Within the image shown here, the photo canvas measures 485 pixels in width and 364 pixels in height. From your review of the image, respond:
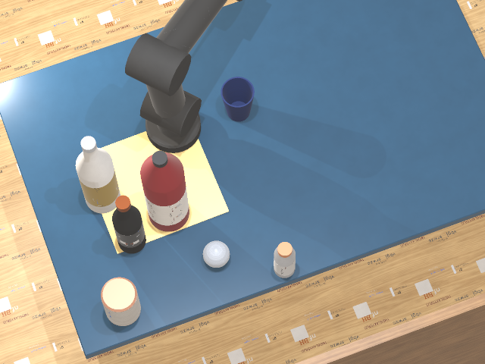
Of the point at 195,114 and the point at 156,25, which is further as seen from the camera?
the point at 156,25

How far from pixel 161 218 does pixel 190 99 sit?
0.256m

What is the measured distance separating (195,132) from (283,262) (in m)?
0.370

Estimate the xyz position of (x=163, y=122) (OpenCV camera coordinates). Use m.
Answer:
(-0.166, -0.125, 3.415)

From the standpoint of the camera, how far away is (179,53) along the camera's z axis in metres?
3.169

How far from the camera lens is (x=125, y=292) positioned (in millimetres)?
3300

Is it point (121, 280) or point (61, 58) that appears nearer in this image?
point (121, 280)

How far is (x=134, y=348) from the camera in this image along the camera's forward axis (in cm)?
409.7

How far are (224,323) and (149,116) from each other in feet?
2.843

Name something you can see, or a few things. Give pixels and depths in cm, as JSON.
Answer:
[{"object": "can", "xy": [120, 301], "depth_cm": 329.3}]

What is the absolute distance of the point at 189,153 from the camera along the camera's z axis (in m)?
3.525

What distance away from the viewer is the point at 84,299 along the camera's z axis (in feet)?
11.191

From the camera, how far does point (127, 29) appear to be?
4.422 meters

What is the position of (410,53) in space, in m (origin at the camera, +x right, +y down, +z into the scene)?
(0.373, -0.285, 3.605)

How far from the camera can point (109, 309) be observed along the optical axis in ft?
10.796

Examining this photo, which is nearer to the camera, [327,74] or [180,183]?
[180,183]

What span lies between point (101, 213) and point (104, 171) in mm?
205

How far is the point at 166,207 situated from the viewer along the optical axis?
3321mm
